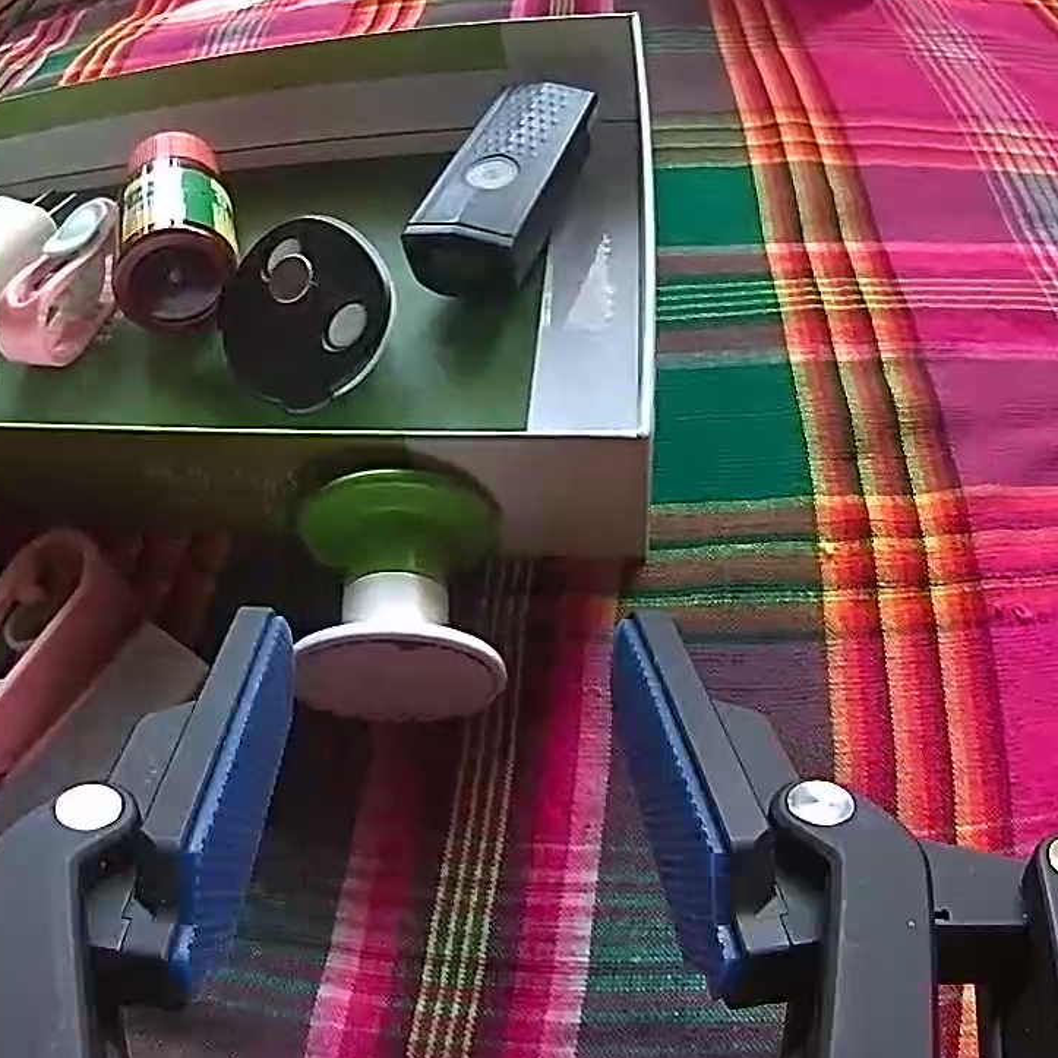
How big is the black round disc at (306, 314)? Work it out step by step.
True size ≈ 4.1 cm
Opposite edges: (261, 398), (352, 229)
Size in pixels = √((352 - 261)² + (398 - 229)²) = 192 px
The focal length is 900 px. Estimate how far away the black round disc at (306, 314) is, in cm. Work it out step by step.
Distance from the camera = focal length · true size / size in pixels = 900 · 4.1 / 192 = 19.2 cm
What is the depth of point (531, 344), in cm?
19.7
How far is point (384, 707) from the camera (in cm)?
13.9
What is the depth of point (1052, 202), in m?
0.20
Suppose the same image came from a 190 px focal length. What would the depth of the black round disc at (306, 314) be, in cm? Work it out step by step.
Distance from the camera = focal length · true size / size in pixels = 190 · 4.1 / 192 = 4.1 cm
